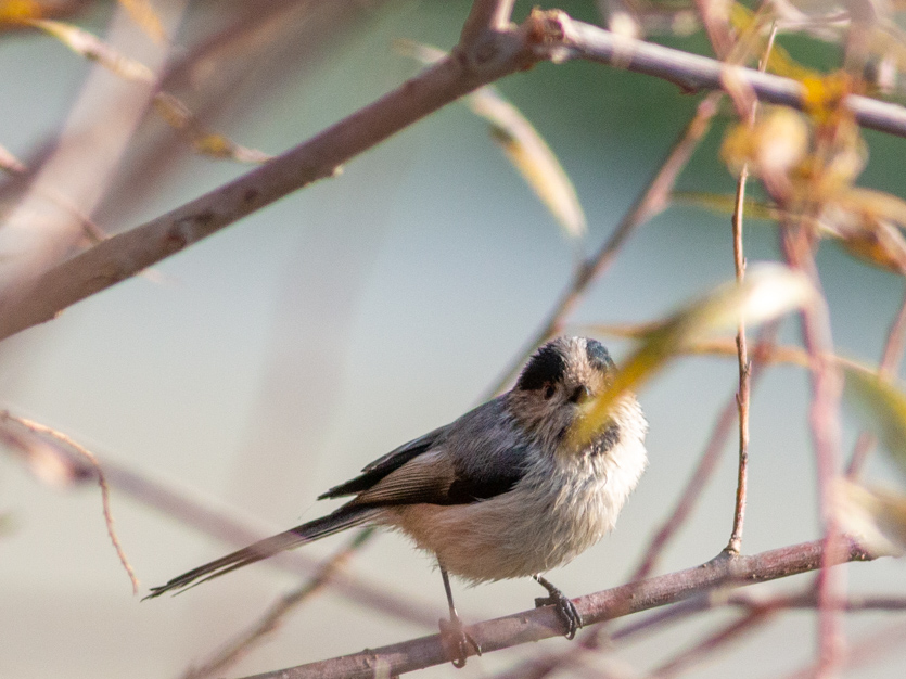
How far into the scene is the thin twig at (745, 372), counting from the camera? 0.347 metres
